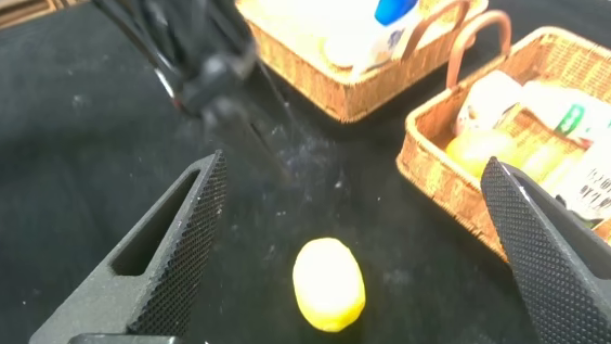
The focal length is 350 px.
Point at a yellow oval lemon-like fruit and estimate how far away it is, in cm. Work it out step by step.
Location: (326, 274)
Edge pixels: (317, 240), (339, 330)
Size in the image = √((339 − 317)² + (330 − 240)²) = 93 px
Real size ≈ 8.0 cm
Depth = focal length × real size ÷ size in the image = 350 × 8.0 ÷ 93 = 30.1 cm
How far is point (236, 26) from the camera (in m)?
0.28
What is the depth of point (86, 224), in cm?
38.4
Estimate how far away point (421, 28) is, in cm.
41.4
